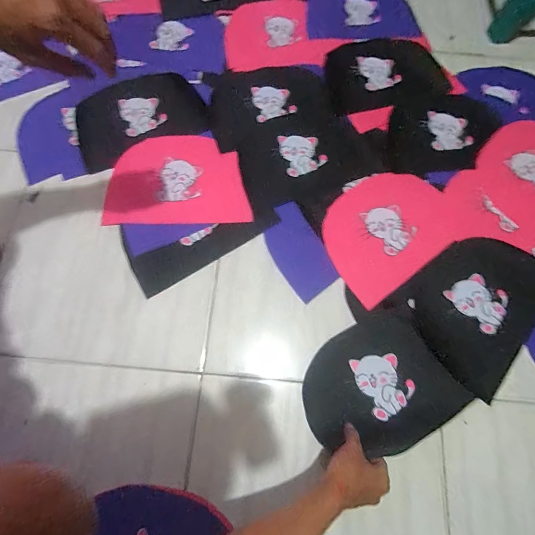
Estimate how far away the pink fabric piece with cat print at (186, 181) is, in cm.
66.7
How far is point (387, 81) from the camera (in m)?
0.77
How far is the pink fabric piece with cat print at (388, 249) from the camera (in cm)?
64.8
